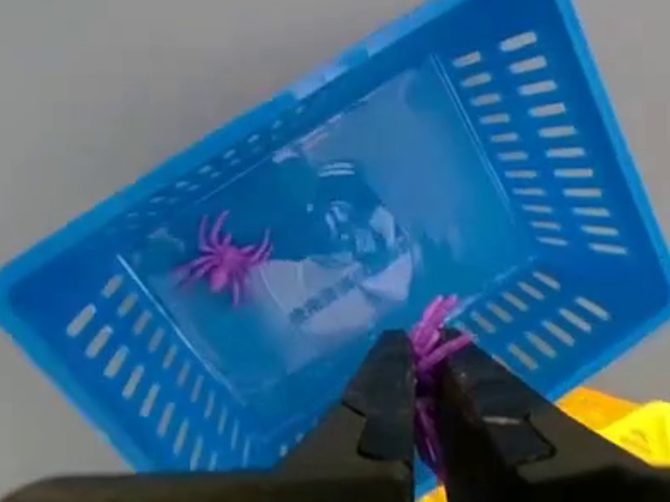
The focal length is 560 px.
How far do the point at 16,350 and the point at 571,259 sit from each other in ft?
0.61

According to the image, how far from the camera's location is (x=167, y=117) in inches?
6.92

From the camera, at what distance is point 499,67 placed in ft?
0.54

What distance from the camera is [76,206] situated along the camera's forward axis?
176 millimetres

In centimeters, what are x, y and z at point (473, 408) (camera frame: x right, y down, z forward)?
(1.8, 2.1, 7.2)

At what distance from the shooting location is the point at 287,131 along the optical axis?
15.5 cm

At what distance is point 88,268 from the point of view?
15.8 centimetres

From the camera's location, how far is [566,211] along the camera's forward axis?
178mm

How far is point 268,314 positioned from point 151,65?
0.09 m

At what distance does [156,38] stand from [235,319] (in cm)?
9.1

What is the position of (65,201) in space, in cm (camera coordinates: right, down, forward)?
(-8.2, -1.5, 17.5)

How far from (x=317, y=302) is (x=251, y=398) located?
42 millimetres

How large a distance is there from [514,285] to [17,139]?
6.69 inches

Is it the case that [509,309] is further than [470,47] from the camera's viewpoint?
Yes

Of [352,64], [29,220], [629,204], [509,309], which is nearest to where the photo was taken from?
[352,64]

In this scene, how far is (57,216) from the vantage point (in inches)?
6.91

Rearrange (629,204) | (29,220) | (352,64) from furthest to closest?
1. (29,220)
2. (629,204)
3. (352,64)

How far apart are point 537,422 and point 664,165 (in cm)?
18.9

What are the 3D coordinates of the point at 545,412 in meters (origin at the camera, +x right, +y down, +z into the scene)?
(0.027, 0.021, 0.069)

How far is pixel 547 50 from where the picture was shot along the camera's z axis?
5.74 inches

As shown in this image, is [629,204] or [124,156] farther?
[124,156]

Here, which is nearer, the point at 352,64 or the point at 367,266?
the point at 352,64

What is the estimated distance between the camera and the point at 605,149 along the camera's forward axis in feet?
0.49
